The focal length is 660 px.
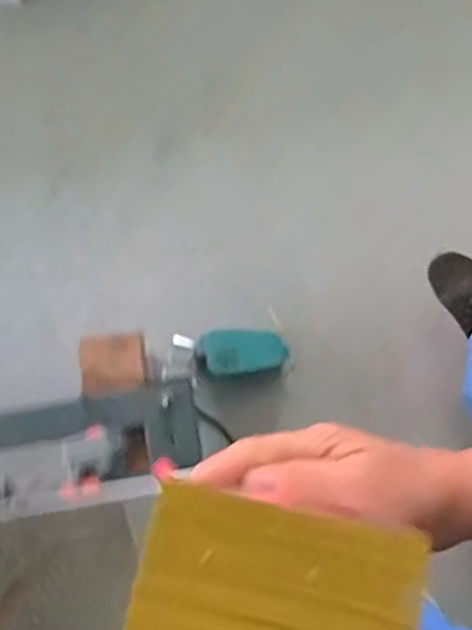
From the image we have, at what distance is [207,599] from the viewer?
0.29 metres

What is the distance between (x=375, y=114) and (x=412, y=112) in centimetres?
10.3

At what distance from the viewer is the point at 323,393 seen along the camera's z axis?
1241 millimetres

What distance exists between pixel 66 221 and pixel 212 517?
110.4 centimetres

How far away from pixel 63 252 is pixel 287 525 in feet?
3.60

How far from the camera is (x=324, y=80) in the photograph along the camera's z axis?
1.48 meters

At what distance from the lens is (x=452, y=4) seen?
5.101ft

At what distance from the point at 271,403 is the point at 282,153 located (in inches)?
22.13

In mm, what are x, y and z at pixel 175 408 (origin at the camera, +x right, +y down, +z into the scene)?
(-91, 139, 1015)

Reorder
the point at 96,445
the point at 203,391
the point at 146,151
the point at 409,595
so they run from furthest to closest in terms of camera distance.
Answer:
1. the point at 146,151
2. the point at 203,391
3. the point at 96,445
4. the point at 409,595

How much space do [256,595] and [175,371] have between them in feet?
2.53

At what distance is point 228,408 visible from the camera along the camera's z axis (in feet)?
3.95

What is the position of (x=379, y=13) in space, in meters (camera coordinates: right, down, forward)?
(0.340, -0.712, 1.511)

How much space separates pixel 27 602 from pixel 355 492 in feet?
0.88

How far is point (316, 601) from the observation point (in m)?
0.29

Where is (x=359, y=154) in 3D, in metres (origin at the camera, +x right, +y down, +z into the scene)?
(0.277, -0.359, 1.456)

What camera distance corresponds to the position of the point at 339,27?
1.50 metres

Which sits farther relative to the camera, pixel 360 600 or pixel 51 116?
pixel 51 116

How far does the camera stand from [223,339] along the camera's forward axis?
1.20 meters

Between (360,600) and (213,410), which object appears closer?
(360,600)

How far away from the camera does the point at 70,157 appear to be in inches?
51.81

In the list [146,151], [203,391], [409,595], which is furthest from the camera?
[146,151]

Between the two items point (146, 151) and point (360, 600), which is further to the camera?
point (146, 151)
